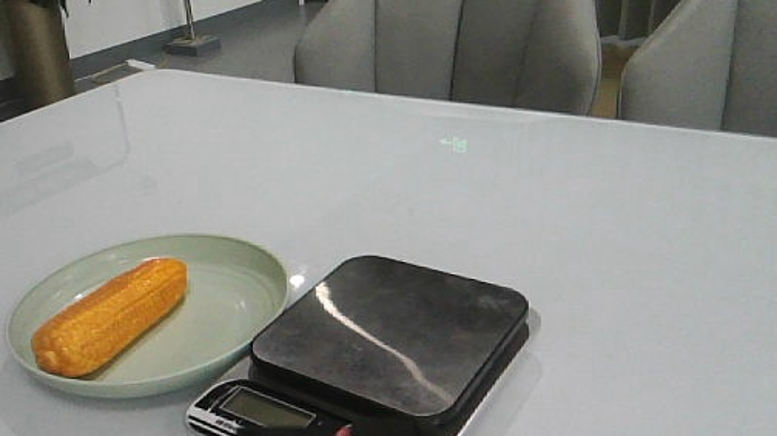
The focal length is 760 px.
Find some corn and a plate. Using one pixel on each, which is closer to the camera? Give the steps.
Corn: at (93, 328), depth ≈ 49.2 cm
Plate: at (236, 281), depth ≈ 58.8 cm
Comparison: 49.2 < 58.8
Closer to the camera: corn
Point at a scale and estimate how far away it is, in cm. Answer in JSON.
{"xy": [390, 336], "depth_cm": 45.8}
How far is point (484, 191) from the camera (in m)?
0.721
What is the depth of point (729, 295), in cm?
53.7
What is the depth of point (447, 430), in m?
0.398
